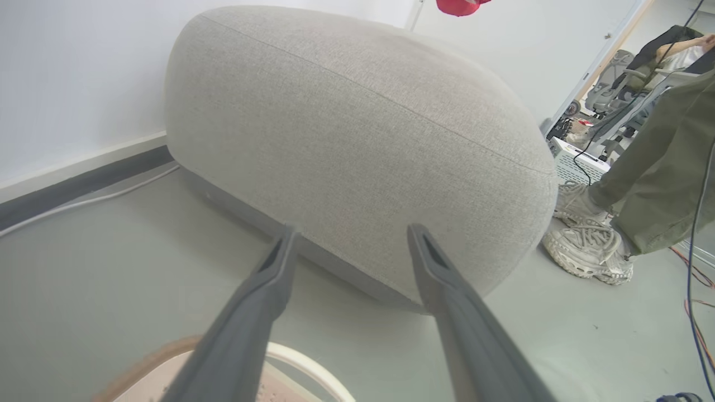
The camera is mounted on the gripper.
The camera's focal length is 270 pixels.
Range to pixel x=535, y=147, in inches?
12.2 inches.
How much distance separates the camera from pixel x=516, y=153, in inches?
11.5 inches.
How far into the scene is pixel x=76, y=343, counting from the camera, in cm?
30.4 centimetres.
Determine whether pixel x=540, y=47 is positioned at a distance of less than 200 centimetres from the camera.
Yes.
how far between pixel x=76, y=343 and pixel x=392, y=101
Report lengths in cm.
47.2 centimetres.
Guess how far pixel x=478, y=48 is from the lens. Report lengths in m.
1.521 metres.
